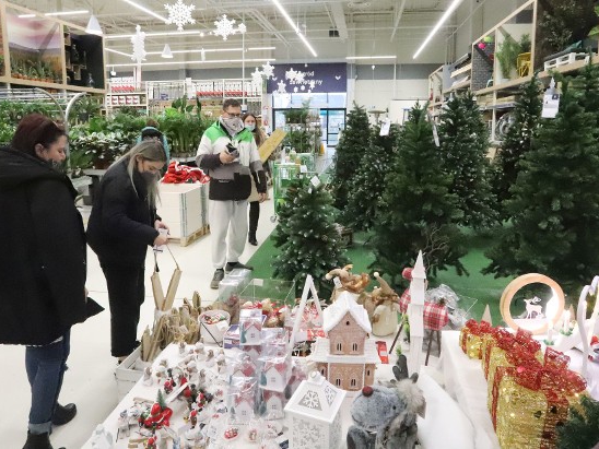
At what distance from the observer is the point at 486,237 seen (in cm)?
634

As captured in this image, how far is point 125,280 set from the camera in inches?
103

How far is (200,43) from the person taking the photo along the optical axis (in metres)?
22.2

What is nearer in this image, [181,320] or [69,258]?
[69,258]

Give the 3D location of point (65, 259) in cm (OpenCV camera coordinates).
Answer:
(-92, 14, 196)

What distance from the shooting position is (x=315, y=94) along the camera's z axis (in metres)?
22.3

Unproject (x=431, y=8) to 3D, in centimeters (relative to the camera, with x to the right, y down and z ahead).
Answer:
(478, -785, 1828)

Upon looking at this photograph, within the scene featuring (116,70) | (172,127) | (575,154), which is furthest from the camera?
(116,70)

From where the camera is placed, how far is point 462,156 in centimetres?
572

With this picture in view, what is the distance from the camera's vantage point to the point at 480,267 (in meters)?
5.19

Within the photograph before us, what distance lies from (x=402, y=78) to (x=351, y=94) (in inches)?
93.2

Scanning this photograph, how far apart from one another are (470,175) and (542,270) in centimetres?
248

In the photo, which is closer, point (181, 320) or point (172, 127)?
point (181, 320)

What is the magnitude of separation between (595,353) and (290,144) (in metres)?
9.14

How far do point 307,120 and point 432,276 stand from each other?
26.8 ft

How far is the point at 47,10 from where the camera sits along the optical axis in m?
16.7

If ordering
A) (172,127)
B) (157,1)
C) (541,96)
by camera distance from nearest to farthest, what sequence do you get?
(541,96), (172,127), (157,1)

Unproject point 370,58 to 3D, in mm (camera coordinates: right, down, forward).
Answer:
(3067, -7231, 21902)

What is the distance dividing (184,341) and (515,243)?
98.8 inches

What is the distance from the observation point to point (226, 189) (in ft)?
14.1

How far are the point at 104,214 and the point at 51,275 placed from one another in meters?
0.57

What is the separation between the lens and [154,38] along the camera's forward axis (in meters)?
22.1

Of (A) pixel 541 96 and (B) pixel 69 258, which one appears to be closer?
(B) pixel 69 258
